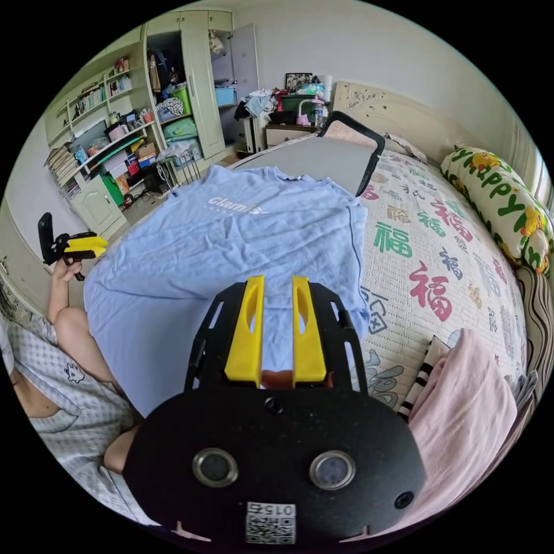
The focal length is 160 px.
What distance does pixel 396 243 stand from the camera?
13.40 inches

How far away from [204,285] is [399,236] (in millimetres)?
476

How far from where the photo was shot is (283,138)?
145.5cm

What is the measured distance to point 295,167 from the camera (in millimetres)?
580

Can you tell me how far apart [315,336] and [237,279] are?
21.8cm

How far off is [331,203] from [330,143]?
3.102ft

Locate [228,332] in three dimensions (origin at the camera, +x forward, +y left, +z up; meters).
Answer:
(0.076, 0.024, -0.026)

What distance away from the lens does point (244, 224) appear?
0.353 m

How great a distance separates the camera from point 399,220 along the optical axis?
0.391m

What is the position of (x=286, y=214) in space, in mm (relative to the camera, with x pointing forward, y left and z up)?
(369, -21, 156)

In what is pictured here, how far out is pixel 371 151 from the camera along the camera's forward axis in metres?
0.879

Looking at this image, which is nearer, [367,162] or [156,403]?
[156,403]

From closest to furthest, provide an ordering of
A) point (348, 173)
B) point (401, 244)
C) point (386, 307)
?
point (386, 307)
point (401, 244)
point (348, 173)

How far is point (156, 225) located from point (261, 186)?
0.348 m

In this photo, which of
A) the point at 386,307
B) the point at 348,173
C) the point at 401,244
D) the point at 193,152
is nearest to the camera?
the point at 386,307

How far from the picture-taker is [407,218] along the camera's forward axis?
1.295ft

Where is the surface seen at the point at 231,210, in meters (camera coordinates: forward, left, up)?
(0.396, 0.123, 0.184)

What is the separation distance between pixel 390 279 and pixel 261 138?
2.311m

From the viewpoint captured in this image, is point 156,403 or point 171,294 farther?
point 171,294

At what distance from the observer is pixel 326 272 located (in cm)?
26.5

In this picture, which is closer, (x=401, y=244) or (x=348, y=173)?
(x=401, y=244)

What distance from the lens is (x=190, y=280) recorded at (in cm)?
26.9

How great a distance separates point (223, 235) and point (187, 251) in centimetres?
8.5
